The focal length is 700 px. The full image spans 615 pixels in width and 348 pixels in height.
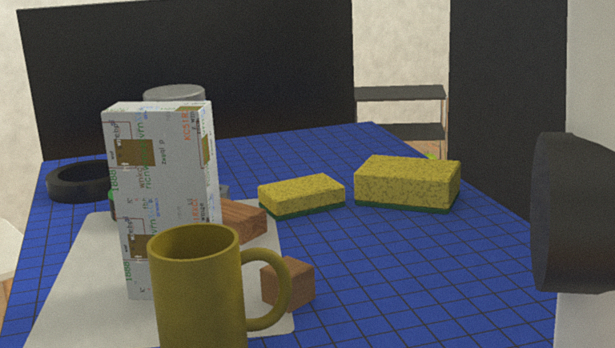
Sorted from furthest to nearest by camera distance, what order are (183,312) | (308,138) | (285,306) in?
(308,138) → (285,306) → (183,312)

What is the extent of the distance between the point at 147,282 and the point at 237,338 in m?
0.144

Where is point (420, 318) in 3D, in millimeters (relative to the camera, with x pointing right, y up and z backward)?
(92, -118, -572)

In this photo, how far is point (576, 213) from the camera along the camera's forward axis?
24.3 centimetres

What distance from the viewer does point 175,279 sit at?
471 mm

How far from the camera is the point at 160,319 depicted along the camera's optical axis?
0.494m

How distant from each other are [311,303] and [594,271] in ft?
1.228

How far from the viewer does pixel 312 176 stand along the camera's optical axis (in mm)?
833

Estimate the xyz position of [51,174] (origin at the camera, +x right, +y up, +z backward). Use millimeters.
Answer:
(-328, -1, -893)

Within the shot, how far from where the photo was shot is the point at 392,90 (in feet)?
7.997

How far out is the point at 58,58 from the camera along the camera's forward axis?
110.1 cm

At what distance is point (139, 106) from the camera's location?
1.900 ft

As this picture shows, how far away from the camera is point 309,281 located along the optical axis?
59.6 cm

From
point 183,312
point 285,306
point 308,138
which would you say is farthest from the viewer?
point 308,138

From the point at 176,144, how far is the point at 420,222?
30.7 cm

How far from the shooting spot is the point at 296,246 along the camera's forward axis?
2.339 ft

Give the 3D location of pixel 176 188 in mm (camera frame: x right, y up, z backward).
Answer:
(-109, -12, -578)

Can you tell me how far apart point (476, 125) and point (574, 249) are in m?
0.896

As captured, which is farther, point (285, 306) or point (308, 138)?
point (308, 138)

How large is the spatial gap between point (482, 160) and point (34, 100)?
71.9 centimetres

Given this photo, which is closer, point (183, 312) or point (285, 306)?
point (183, 312)

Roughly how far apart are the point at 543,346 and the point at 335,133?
2.032 feet
